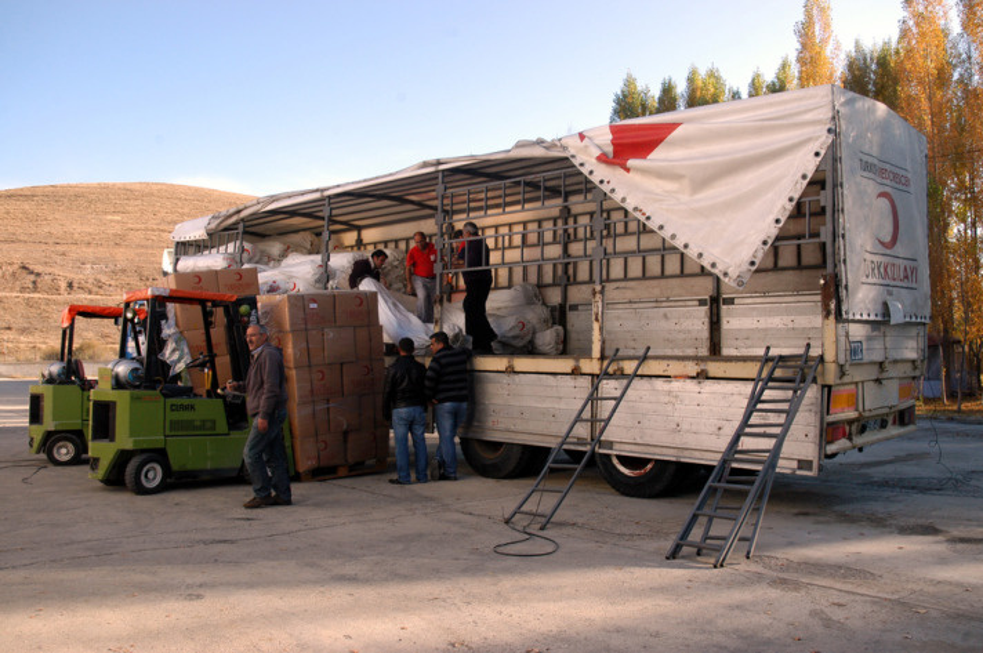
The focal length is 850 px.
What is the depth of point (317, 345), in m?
9.42
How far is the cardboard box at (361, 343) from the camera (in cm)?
985.9
